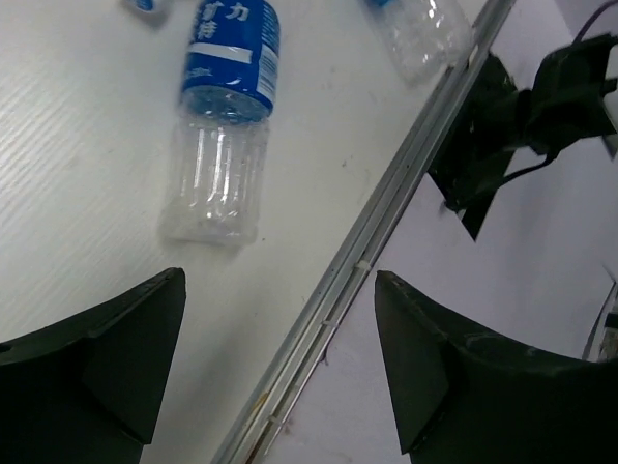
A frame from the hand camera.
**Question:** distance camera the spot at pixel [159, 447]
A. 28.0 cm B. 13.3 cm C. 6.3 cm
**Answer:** A

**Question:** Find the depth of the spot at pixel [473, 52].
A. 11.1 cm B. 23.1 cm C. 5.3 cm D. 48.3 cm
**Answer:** D

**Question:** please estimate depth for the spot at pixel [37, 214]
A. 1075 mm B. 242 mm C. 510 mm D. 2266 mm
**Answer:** B

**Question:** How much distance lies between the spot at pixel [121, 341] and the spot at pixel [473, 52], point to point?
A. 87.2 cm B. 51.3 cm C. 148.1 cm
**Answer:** B

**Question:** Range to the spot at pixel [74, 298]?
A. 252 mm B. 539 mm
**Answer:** A

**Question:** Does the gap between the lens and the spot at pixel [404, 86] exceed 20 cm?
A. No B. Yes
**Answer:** B

